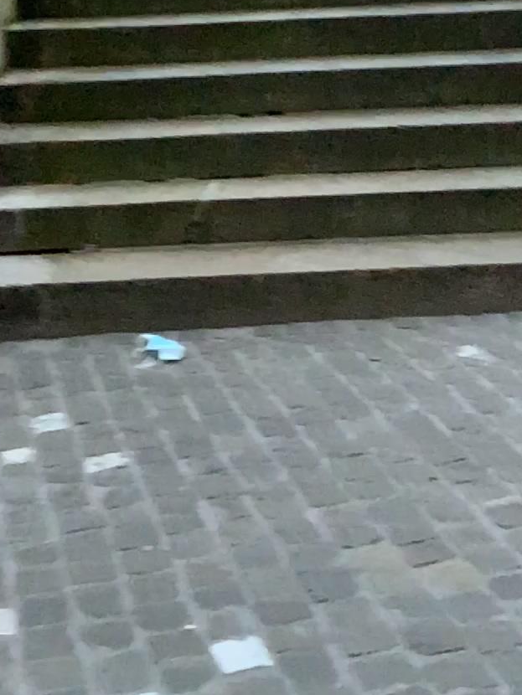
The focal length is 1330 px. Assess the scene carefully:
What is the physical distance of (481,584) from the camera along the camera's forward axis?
2.63 m

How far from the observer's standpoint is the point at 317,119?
4753 millimetres

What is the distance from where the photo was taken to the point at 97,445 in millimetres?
3312

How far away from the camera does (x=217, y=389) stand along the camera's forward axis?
360 cm

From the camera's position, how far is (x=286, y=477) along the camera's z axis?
3.10 metres

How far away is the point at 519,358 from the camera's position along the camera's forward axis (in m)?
3.71

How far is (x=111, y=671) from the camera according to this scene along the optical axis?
2.43 metres

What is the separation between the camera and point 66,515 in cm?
299

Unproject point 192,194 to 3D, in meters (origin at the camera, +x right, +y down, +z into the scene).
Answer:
(-0.23, -0.51, 4.45)

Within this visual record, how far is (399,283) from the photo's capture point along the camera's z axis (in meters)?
4.15
